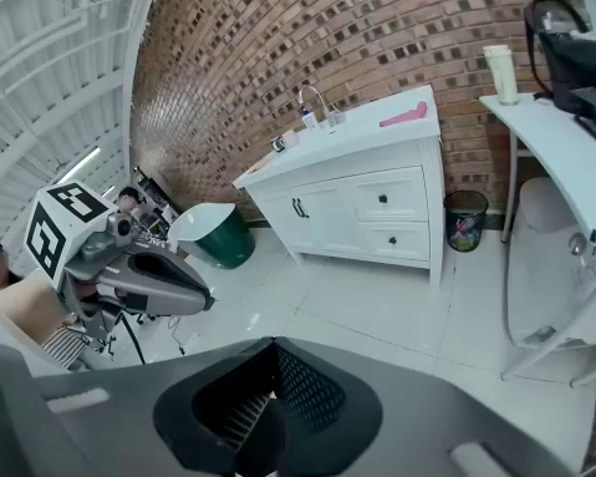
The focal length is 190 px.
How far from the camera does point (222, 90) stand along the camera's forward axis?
44.16 inches

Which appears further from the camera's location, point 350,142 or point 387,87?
point 387,87

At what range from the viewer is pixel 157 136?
75.65 inches

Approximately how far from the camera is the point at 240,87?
106.3 cm

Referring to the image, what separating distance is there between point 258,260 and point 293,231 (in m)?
0.769

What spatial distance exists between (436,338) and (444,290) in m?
0.249

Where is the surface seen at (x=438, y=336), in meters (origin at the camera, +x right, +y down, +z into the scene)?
(0.636, 0.425, 0.679)

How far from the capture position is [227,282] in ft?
5.879

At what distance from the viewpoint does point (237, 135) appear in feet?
4.599

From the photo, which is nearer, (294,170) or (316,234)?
(294,170)

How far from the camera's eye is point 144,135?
202.9cm

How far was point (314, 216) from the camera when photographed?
980mm

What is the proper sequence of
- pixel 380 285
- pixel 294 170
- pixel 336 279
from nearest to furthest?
pixel 294 170, pixel 380 285, pixel 336 279

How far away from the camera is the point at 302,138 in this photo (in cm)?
112.5

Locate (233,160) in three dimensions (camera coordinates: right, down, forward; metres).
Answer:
(-0.599, -0.749, 1.644)

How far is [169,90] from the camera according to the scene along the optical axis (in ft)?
4.174

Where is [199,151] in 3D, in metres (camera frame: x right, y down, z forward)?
(-1.042, -0.959, 1.776)

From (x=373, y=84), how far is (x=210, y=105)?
123.4 cm

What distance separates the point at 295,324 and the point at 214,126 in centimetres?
171.2

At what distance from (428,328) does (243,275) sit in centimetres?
152.8

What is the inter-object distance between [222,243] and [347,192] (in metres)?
1.361

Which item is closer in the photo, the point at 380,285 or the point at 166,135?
the point at 380,285

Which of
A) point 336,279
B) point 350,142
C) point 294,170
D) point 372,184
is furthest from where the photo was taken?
point 336,279
